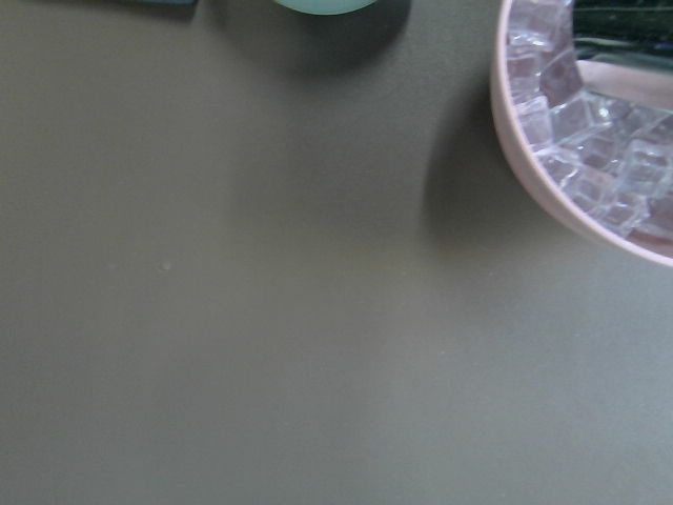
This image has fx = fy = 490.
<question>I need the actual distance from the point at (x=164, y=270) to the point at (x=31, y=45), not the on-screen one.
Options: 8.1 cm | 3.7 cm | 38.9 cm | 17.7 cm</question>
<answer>17.7 cm</answer>
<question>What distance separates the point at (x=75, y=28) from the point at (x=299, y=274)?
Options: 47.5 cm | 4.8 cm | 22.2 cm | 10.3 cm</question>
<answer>22.2 cm</answer>
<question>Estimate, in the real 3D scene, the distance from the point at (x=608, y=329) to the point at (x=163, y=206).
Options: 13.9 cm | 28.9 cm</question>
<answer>28.9 cm</answer>
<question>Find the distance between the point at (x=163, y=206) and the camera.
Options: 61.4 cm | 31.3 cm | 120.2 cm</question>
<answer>31.3 cm</answer>
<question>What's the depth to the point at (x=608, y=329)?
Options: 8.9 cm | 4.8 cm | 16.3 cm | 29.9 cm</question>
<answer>29.9 cm</answer>
